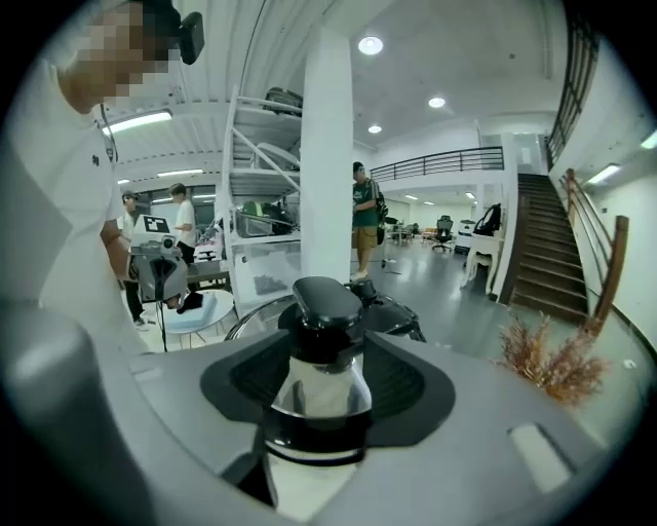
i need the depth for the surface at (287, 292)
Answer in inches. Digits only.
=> 44.8
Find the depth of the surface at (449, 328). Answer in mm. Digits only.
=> 1125
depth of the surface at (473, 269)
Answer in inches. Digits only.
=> 71.9
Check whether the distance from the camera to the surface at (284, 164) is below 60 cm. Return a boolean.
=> false
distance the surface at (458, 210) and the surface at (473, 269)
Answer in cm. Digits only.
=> 535.1
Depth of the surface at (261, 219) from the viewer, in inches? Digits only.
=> 36.7
